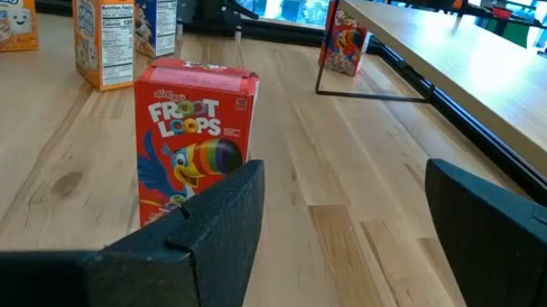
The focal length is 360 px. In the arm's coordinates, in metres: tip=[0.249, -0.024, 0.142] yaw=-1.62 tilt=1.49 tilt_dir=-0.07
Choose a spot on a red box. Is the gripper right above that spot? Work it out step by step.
Red box: at (194, 98)
Going straight down, the gripper lands: below the image
Gap right in the image ~ -0.079 m
Gap up in the image ~ 0.118 m
Image right, in the arm's axes = (cos(yaw), sin(yaw)) = (cos(-1.62), sin(-1.62)) = (-0.049, -0.999)
Image up, in the arm's axes = (-sin(yaw), cos(yaw)) = (0.999, -0.049)
Move = gap right * image right + gap up * image up = -0.079 * (-0.049, -0.999) + 0.118 * (0.999, -0.049) = (0.122, 0.073) m
Target = tip + move = (0.249, -0.024) + (0.122, 0.073) = (0.371, 0.049) m
Distance to move = sqrt(0.122**2 + 0.073**2) = 0.142 m
Lined up (within 0.02 m)? 0.142 >= 0.02, so no
